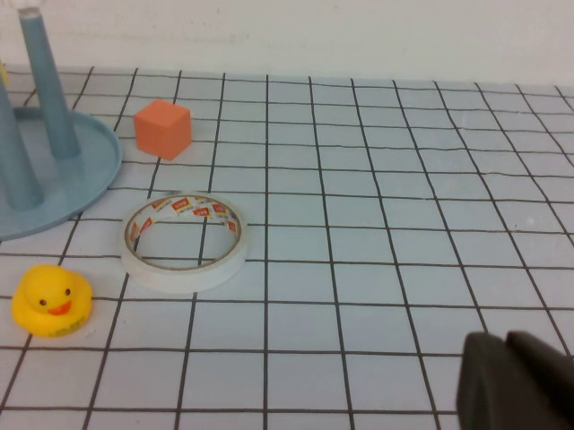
**Question:** Assess if the spot at pixel (499, 149) is at a larger distance from the camera than the spot at pixel (264, 411). Write 1 for yes and 0 for no.
**Answer:** 1

**Question:** Assess if the stand at (54, 161) is at a larger distance from the camera than the spot at pixel (72, 279). Write 1 for yes and 0 for no.
**Answer:** 1

**Question:** Assess if the spot at pixel (334, 165) is at a larger distance from the camera than the spot at pixel (513, 107). Write 1 for yes and 0 for no.
**Answer:** 0

**Question:** Assess if the spot at pixel (212, 315) is at a larger distance from the camera than the spot at pixel (105, 119). Write 1 for yes and 0 for no.
**Answer:** 0

